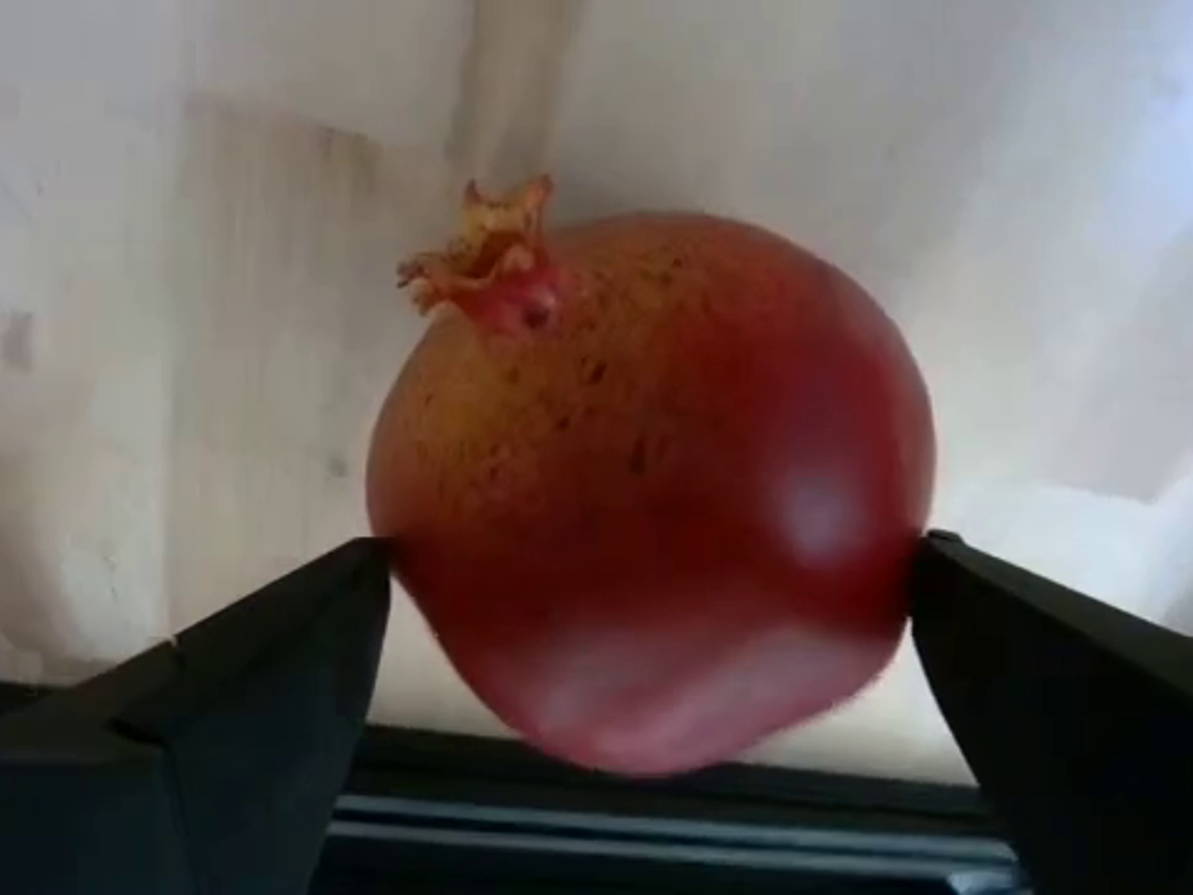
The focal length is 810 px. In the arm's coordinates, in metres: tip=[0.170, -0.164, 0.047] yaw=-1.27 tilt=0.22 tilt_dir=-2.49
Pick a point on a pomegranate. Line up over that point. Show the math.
Pomegranate: at (652, 486)
Where the gripper would land: (666, 580)
Error right in the picture ≈ -0.004 m
Error up in the picture ≈ 0.021 m
Picture right, in the arm's axes = (cos(yaw), sin(yaw)) = (cos(-1.27), sin(-1.27)) = (0.296, -0.955)
Picture up, in the arm's axes = (-sin(yaw), cos(yaw)) = (0.955, 0.296)
Move = error right × picture right + error up × picture up = -0.004 × (0.296, -0.955) + 0.021 × (0.955, 0.296) = (0.019, 0.010) m
Goal = tip + move = (0.170, -0.164) + (0.019, 0.010) = (0.189, -0.154) m
Distance to move = √(0.019² + 0.010²) = 0.021 m
Lined up already (within 0.02 m)? 0.021 ≥ 0.02, so no
